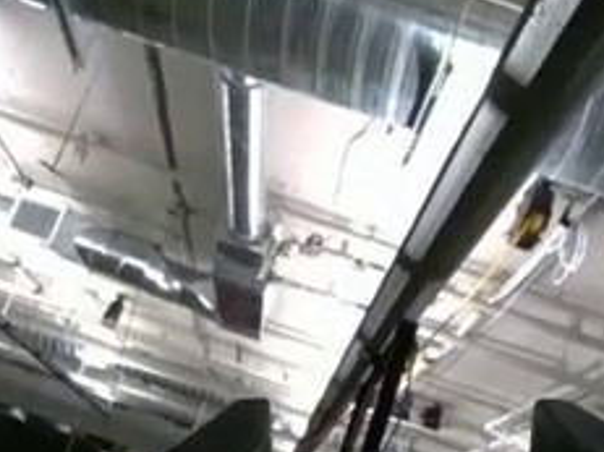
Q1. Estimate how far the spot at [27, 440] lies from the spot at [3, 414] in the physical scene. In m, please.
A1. 0.223

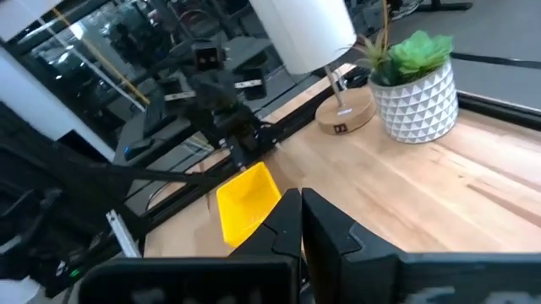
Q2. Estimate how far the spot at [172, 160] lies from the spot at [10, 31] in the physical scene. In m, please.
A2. 3.330

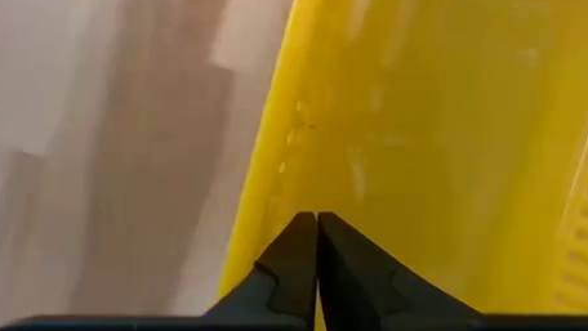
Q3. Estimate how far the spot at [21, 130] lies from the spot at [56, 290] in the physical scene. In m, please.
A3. 0.056

